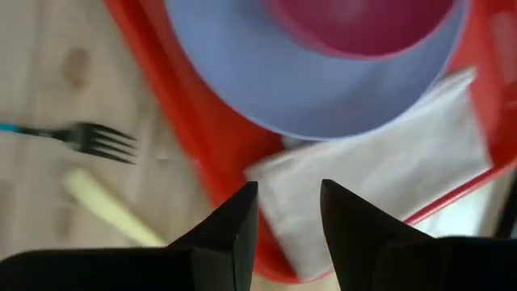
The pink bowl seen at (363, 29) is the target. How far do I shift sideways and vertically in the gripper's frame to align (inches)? right: 2.7 / up: 2.7
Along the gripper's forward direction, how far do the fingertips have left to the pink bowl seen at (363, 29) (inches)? 5.0
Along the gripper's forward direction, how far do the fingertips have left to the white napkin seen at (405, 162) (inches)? 5.9
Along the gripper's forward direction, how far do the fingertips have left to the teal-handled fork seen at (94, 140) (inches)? 4.2
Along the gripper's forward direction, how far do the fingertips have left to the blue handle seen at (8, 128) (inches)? 3.8
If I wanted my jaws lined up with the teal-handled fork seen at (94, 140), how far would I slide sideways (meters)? left: 0.151
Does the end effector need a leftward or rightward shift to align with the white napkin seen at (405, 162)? right
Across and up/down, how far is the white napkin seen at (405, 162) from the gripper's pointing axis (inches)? right: 5.3 / down: 2.1
